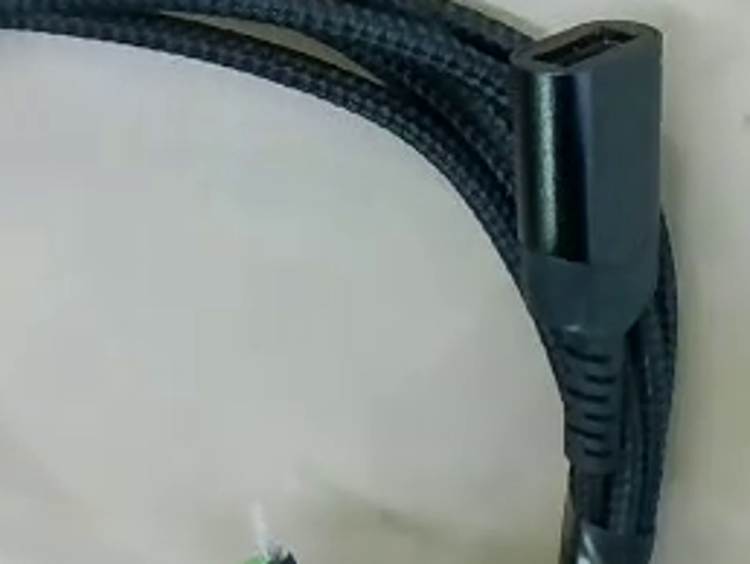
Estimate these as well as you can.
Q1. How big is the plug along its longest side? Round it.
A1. 3 cm

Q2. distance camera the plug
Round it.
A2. 10 cm

